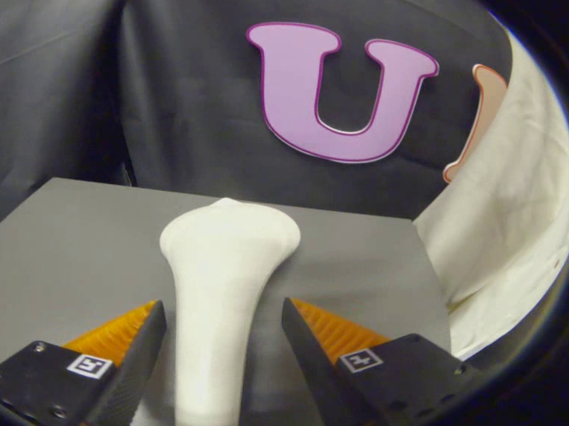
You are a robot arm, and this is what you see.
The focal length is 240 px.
Question: Distance of the surface at column 239, row 63 from the lens, in millimeters? Spell it out.
Answer: Three hundred sixty millimetres

Question: Let me know the depth of the surface at column 203, row 53. Give it in millimeters. Spell it out.
Answer: Three hundred thirty-seven millimetres

Question: Does the surface at column 399, row 172 appear deeper in the image than the surface at column 130, row 91?
Answer: Yes

Question: what depth is the surface at column 295, row 36 at
Give it in millimeters. Spell it out.
Answer: Three hundred fourteen millimetres

Question: How far is the surface at column 312, row 100 from me, looking through this camera, in millimeters? Spell it out.
Answer: Four hundred twelve millimetres

Question: Estimate how far the surface at column 130, row 91 lies from the surface at column 295, row 36 in the physical scene. Give it in millimeters. Spell it out.
Answer: Three hundred thirty-three millimetres

